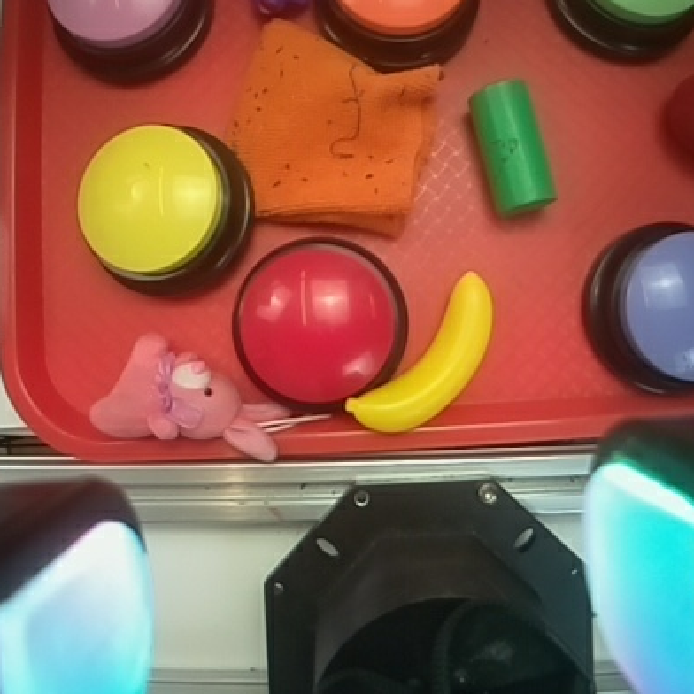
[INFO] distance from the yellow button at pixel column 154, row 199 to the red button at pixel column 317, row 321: 9.5cm.
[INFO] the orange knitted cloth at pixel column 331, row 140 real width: 10.1cm.
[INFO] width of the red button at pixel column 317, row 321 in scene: 8.3cm.
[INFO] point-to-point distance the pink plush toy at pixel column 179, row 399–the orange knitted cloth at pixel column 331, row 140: 14.7cm.
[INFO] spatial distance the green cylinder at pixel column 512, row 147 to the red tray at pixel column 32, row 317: 26.1cm.
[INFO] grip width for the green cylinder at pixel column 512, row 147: 3.0cm.
